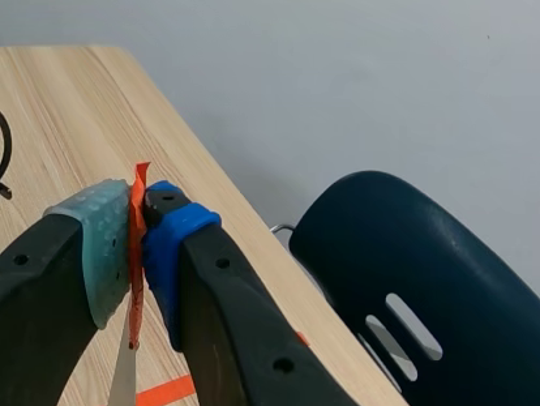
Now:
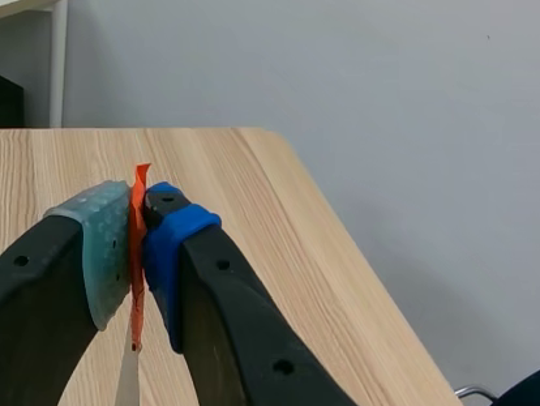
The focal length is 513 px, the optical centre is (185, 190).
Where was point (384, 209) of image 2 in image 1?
[223, 117]
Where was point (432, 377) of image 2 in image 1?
[240, 204]
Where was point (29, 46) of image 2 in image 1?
out of view
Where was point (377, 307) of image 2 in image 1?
[201, 163]
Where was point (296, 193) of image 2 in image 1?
[139, 91]
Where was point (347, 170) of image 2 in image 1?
[190, 86]
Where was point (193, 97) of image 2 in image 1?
[52, 31]
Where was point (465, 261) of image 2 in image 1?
[288, 153]
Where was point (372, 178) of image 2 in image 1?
[210, 90]
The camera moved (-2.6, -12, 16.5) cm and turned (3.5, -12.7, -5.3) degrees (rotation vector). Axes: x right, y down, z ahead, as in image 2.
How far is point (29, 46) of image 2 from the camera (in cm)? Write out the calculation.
Match in image 1: out of view, so can't triangulate
Estimated depth ≈ 129.2 cm
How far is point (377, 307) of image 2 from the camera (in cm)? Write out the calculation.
Match in image 1: (201, 163)
Lens distortion: small
Corrected for the turn = (201, 163) rotated by (-3.5, 12.7, 5.3) degrees = (318, 201)
Shift in y = 201 - 307 = -106 px
Pixels from centre = 201 - 190 = 11 px
Depth = (focal length · move down - pixels from centre · move ahead) / shift = (513 · (-12) - 11 · 16.5) / (-106) = (-6156 - 181.5) / (-106) = -6337.5 / (-106) = 59.8 cm
